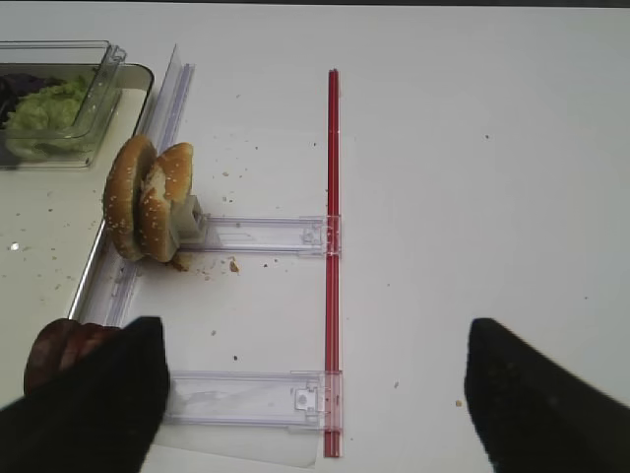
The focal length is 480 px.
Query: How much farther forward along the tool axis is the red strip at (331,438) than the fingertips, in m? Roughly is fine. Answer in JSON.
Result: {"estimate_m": 0.14}
